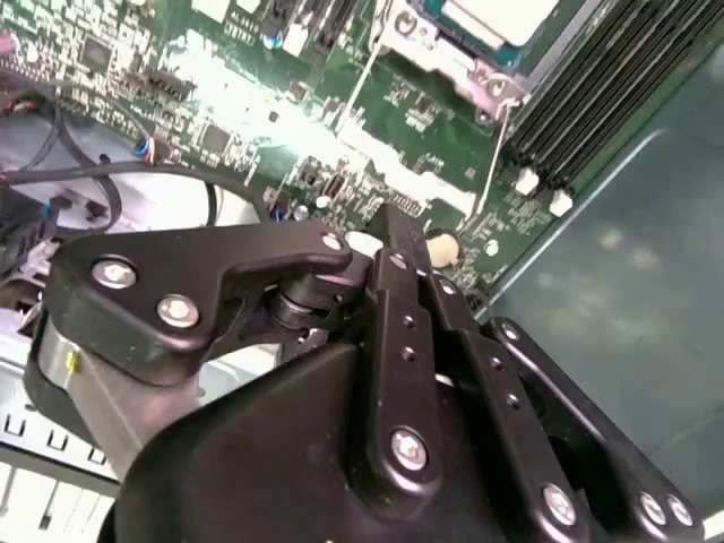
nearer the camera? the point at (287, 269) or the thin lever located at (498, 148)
That would be the point at (287, 269).
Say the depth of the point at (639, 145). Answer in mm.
200 millimeters from the camera.
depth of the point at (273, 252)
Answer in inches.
Around 3.8 inches.
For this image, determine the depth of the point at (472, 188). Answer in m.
The depth is 0.218 meters.
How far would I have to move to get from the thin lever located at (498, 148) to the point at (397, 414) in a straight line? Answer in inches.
Somewhere around 6.7 inches.
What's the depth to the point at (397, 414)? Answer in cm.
It's 6.8 centimeters away.
